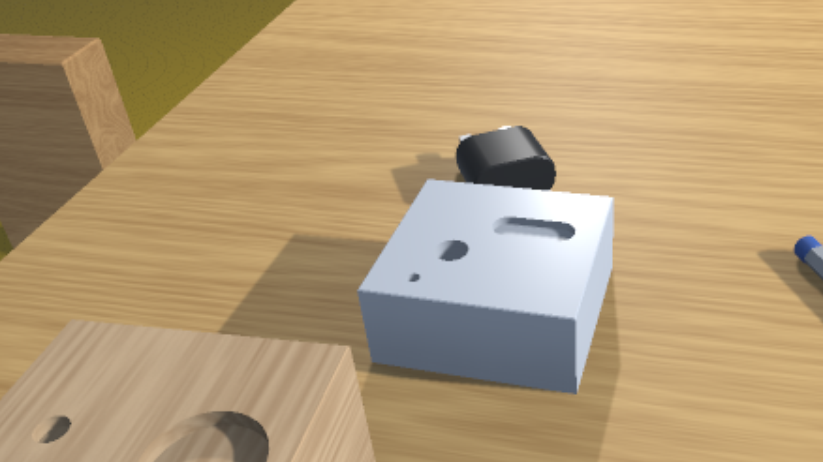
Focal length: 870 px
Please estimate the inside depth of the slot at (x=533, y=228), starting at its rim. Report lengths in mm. 4
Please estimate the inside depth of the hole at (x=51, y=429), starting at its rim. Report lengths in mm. 4
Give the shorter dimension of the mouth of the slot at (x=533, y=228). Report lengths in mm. 13
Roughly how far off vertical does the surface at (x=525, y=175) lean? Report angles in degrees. 0
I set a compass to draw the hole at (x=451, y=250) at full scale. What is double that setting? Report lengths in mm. 14
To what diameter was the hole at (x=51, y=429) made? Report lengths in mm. 10
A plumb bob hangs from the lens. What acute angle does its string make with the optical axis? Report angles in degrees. 55
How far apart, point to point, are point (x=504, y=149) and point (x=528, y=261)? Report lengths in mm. 110
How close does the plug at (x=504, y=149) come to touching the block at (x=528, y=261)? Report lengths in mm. 31
